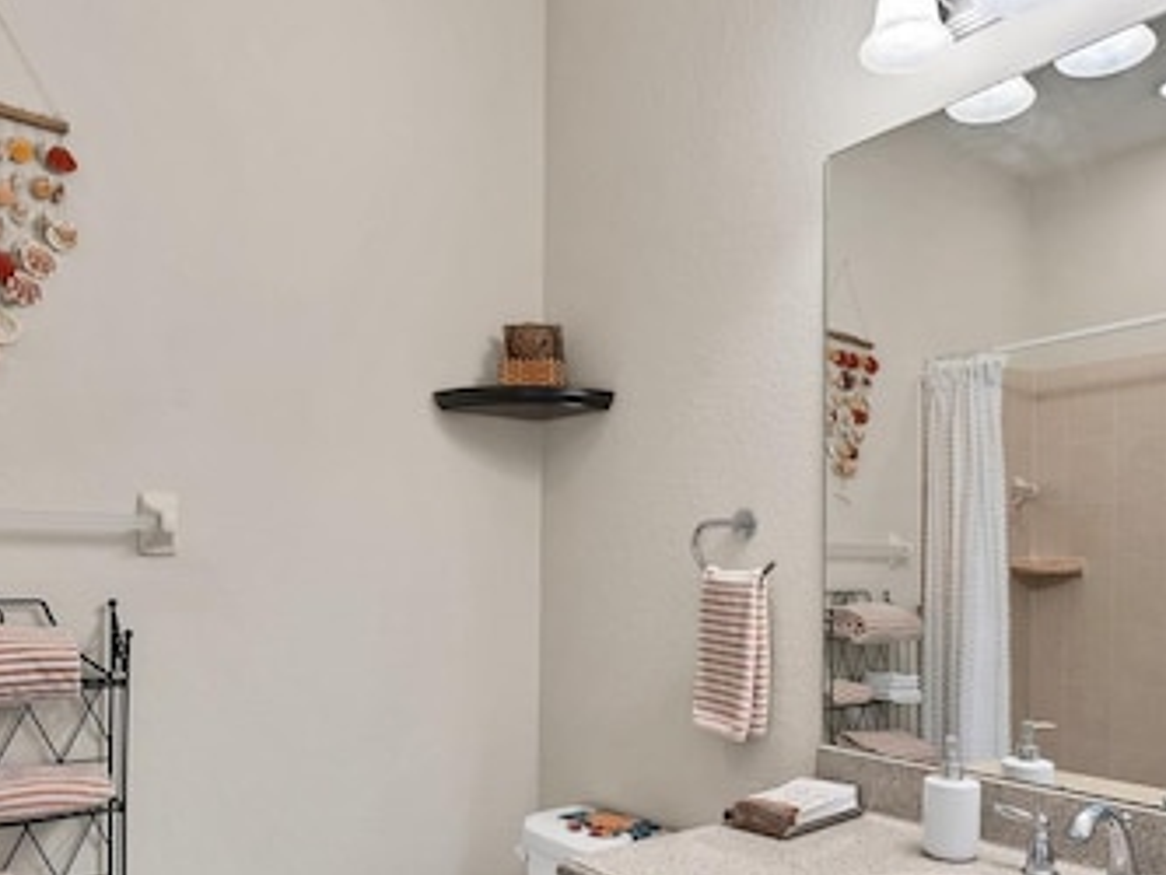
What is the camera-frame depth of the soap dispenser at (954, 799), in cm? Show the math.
Edge pixels: (951, 735), (951, 864)
Real size across the line of sight ~ 17.8 cm
Size in pixels = 864 - 735 = 129 px
Focal length ~ 960 px
Depth = focal length * real size / size in pixels = 960 * 17.8 / 129 = 132.5 cm
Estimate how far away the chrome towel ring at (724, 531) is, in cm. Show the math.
Edge pixels: (689, 552), (757, 514)
Real size across the line of sight ~ 14.7 cm
Size in pixels = sqrt((757 - 689)**2 + (552 - 514)**2) = 78 px
Depth = focal length * real size / size in pixels = 960 * 14.7 / 78 = 180.9 cm
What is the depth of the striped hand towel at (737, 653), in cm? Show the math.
Edge pixels: (737, 569), (729, 741)
Real size across the line of sight ~ 31.4 cm
Size in pixels = sqrt((737 - 729)**2 + (741 - 569)**2) = 172 px
Depth = focal length * real size / size in pixels = 960 * 31.4 / 172 = 175.3 cm
